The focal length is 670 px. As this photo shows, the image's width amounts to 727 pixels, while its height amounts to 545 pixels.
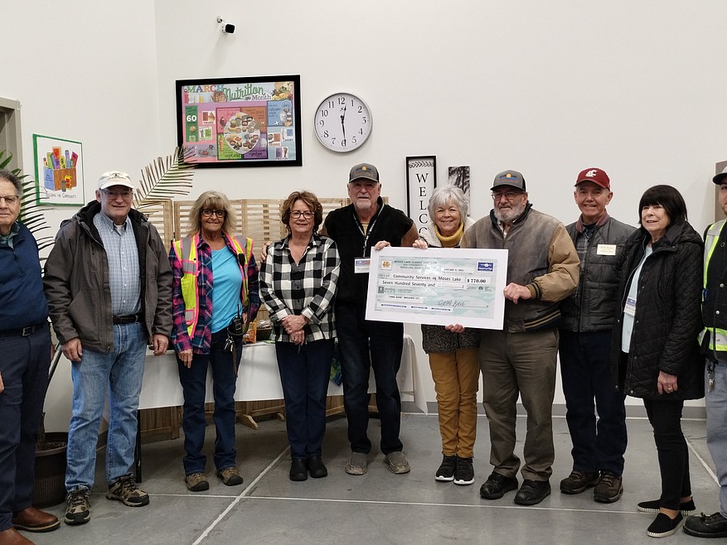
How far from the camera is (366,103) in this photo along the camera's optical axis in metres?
5.40

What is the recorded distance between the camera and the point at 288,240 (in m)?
3.88

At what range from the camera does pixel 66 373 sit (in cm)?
444

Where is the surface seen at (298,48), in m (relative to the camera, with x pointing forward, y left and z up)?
(5.44, 0.52, 1.81)

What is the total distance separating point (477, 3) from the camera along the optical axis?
17.1ft

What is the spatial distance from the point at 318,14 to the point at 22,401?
3690 millimetres

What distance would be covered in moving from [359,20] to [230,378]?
310 centimetres

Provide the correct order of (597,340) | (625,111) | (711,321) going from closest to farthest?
1. (711,321)
2. (597,340)
3. (625,111)

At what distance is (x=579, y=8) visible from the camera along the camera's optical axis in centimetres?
510

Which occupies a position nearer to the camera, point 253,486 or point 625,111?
point 253,486

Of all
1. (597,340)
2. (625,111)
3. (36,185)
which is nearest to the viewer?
(597,340)

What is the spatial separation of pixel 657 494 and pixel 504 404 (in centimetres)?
99

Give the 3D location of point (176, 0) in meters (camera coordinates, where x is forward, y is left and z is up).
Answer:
(5.59, 1.53, 2.24)

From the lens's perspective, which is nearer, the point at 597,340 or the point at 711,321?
the point at 711,321

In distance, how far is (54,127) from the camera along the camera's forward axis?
14.5 feet

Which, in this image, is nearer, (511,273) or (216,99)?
(511,273)

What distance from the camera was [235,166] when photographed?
5540 mm

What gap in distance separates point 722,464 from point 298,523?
2015 mm

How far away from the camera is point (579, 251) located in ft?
11.6

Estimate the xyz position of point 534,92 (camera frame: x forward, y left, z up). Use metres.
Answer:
(5.19, -1.32, 1.40)

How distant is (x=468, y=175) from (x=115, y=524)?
3.45m

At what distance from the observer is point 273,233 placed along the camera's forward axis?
513 cm

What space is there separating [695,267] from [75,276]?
2905mm
